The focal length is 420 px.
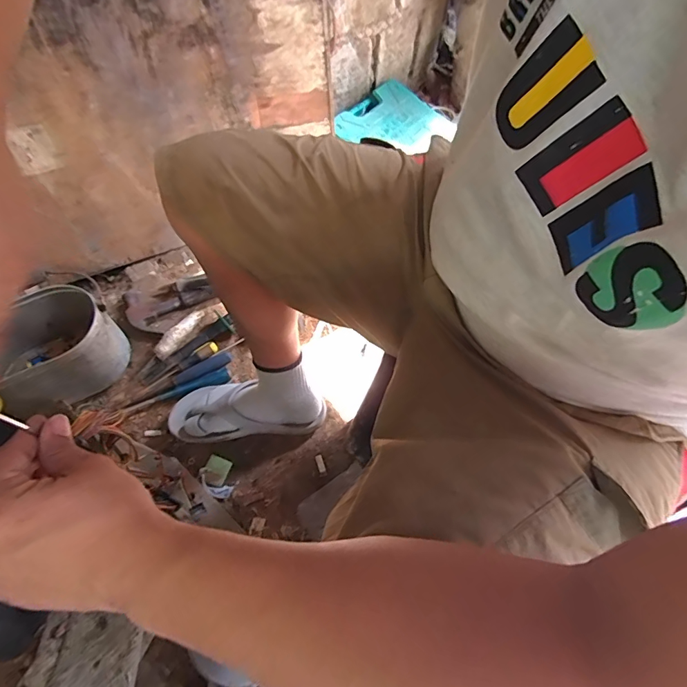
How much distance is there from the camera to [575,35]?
0.574 feet

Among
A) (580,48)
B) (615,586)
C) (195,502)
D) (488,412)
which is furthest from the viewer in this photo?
(195,502)

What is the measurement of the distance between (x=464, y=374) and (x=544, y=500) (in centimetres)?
11.3

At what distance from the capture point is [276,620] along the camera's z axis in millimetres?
185

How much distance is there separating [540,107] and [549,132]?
1.3 centimetres

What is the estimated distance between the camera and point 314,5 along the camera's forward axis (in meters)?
0.838

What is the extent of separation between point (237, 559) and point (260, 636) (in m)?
0.036

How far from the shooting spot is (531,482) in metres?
0.268

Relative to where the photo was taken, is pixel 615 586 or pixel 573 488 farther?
pixel 573 488

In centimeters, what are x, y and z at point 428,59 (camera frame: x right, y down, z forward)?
(29.0, -96.3, 144.2)

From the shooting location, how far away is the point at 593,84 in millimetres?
177

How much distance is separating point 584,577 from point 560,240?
0.499ft

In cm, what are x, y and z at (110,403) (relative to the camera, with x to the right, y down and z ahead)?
(-43.9, 11.3, 80.0)

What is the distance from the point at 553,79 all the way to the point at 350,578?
242 millimetres

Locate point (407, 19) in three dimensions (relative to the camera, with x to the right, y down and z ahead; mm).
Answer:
(180, -914, 1198)

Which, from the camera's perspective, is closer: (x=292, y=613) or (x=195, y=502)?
(x=292, y=613)

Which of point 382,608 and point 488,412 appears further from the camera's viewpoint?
point 488,412

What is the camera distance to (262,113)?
36.57 inches

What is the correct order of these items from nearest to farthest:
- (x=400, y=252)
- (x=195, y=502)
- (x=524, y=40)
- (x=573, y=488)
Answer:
1. (x=524, y=40)
2. (x=573, y=488)
3. (x=400, y=252)
4. (x=195, y=502)

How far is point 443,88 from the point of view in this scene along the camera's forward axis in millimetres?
1460

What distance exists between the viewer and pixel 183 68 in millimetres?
825

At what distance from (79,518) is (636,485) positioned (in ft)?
1.096

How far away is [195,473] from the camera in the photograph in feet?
2.431
